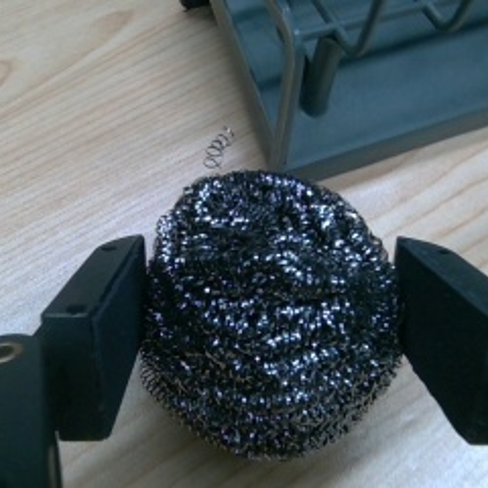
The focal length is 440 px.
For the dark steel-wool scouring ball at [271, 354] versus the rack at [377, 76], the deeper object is the rack.
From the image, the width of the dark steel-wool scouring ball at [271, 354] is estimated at 1.8 inches.
